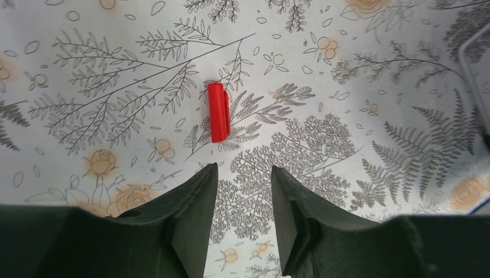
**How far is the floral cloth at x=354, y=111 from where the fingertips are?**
0.118 meters

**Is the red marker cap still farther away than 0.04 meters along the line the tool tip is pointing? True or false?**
true

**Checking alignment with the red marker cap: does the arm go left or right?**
left

